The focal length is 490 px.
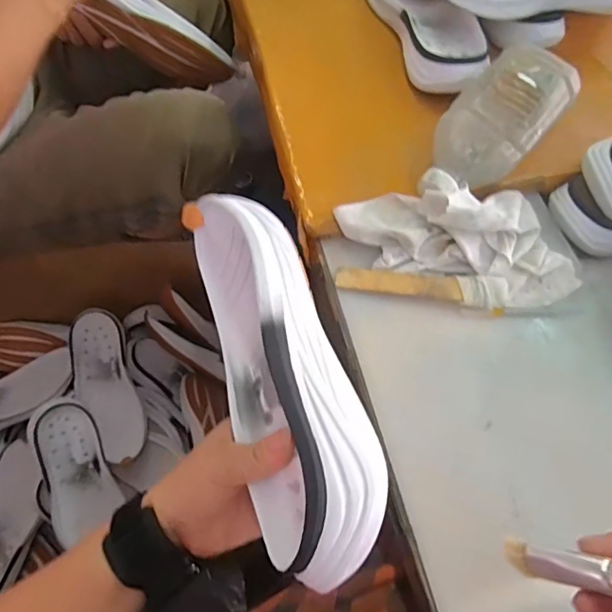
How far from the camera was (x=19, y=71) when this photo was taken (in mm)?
521

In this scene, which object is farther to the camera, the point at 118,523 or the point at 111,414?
the point at 111,414

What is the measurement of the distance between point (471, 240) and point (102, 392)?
28.56 inches

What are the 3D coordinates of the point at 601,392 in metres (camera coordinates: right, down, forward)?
(0.268, 0.079, 0.427)

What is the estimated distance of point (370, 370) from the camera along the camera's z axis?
1.420 feet

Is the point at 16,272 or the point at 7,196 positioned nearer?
the point at 7,196

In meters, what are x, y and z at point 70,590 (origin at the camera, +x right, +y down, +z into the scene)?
(-0.138, 0.167, 0.298)

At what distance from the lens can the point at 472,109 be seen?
0.470 meters

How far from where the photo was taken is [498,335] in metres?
0.444

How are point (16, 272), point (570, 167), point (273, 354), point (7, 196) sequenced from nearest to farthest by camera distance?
point (273, 354), point (570, 167), point (7, 196), point (16, 272)

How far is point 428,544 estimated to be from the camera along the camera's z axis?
38.2 centimetres

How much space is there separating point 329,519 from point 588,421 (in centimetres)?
30.5

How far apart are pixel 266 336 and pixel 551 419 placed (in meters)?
0.292

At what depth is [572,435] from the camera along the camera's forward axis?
1.371 ft

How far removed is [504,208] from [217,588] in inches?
15.78

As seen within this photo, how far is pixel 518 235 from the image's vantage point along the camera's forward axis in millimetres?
479

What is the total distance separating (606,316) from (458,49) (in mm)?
337

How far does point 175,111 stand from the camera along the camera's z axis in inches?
23.64

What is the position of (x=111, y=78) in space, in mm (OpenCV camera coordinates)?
(-293, -344, 745)

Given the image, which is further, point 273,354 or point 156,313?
point 156,313

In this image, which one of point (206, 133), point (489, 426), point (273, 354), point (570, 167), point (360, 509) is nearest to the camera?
point (360, 509)

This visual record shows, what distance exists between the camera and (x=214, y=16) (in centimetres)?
76.1

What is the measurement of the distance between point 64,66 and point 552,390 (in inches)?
31.59
